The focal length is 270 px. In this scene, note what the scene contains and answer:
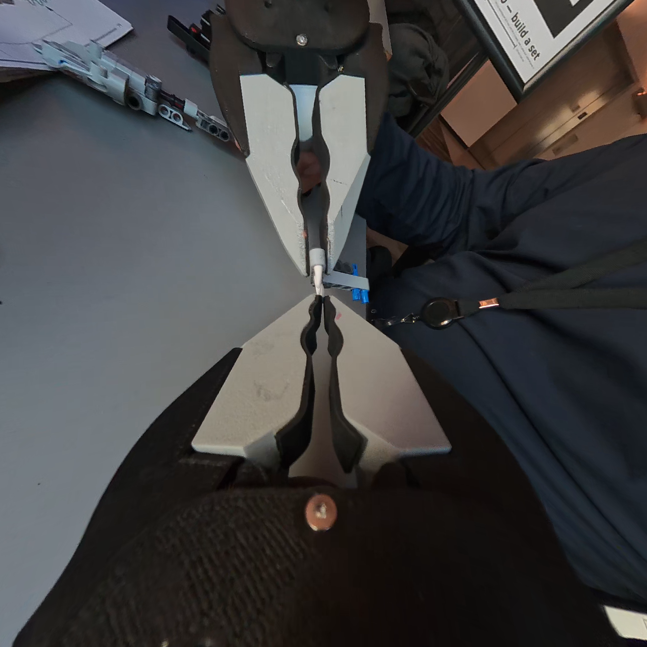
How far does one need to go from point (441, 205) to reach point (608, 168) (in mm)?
158

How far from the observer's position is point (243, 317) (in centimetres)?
16.6

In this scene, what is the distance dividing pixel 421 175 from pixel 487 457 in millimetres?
338

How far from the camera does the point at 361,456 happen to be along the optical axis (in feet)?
0.232

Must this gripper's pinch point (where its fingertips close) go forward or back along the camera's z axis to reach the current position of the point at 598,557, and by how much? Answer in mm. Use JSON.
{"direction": "forward", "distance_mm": 50}

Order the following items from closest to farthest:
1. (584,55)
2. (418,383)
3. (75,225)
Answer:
(418,383)
(75,225)
(584,55)

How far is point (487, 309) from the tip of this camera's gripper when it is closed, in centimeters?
18.3

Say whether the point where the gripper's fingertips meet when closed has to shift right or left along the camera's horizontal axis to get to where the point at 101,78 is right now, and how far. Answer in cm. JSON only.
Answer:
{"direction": "left", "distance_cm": 12.2}

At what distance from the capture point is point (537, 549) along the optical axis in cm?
4.9

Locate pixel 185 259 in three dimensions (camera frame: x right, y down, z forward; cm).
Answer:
(-8.1, -3.8, 15.9)

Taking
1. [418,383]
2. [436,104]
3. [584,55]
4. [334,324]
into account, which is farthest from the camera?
[584,55]

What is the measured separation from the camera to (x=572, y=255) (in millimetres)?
239

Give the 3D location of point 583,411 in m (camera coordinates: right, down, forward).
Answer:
(0.185, 0.063, 0.193)

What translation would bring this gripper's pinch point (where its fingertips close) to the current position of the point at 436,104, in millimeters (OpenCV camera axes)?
(272, -513, 501)

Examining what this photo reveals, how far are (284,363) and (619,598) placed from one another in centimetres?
39.8

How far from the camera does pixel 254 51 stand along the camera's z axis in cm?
13.6

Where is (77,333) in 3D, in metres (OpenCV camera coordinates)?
(-0.105, 0.004, 0.115)

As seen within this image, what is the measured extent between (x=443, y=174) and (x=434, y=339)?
0.717ft

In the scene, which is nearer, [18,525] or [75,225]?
[18,525]

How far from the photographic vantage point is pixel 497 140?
14.852 feet

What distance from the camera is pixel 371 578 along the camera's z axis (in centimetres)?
4.2

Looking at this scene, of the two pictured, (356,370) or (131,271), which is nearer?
(356,370)

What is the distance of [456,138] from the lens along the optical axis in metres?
4.766

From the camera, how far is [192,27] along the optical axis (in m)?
0.230

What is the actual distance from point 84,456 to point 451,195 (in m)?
0.416

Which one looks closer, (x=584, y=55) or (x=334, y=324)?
(x=334, y=324)

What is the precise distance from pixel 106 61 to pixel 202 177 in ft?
0.262
